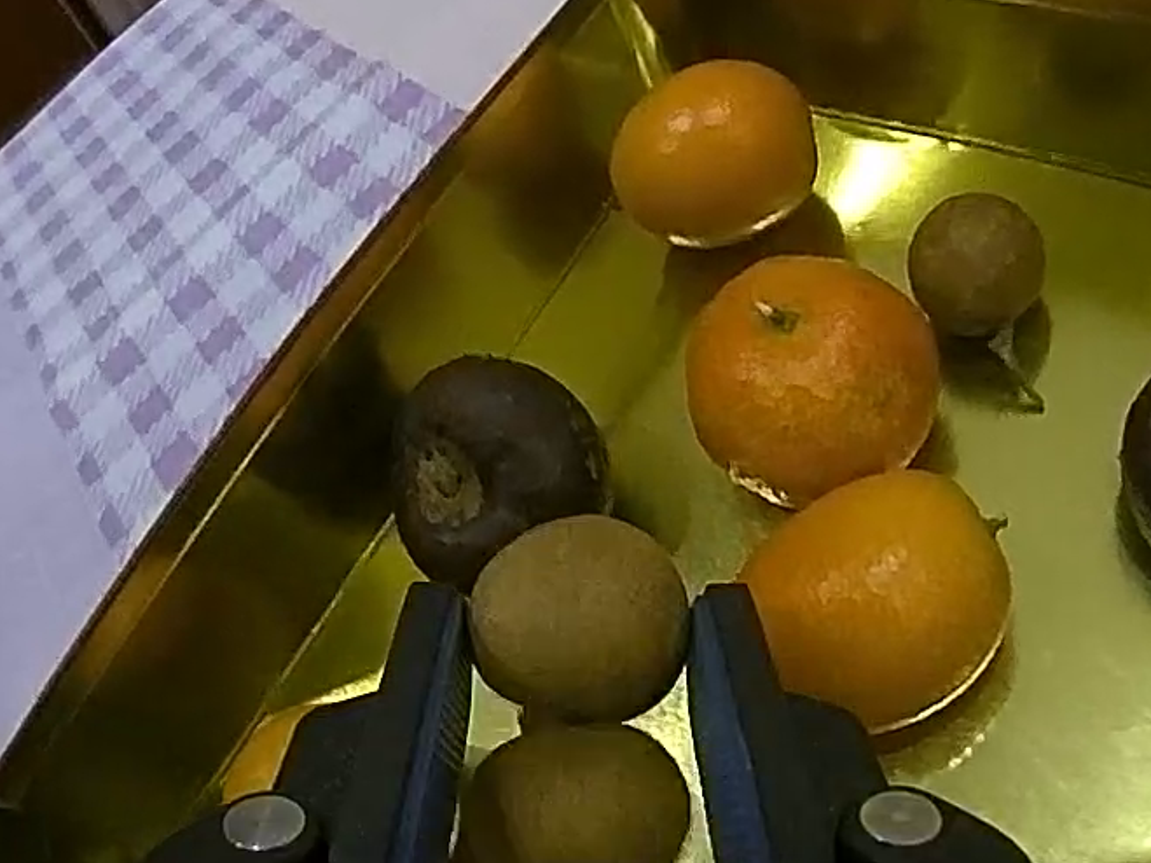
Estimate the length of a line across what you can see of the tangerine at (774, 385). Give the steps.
True size ≈ 4.0 cm
Opposite edges: (690, 418), (929, 325)
Apparent size = √((929 − 690)² + (418 − 325)²) = 256 px
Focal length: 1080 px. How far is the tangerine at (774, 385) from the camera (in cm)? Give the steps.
Distance from the camera = focal length × true size ÷ apparent size = 1080 × 4.0 ÷ 256 = 16.9 cm
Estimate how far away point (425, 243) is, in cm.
19.4
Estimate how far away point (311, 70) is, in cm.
32.7
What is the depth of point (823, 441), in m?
0.16
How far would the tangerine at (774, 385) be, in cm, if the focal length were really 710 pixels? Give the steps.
Distance from the camera = focal length × true size ÷ apparent size = 710 × 4.0 ÷ 256 = 11.1 cm
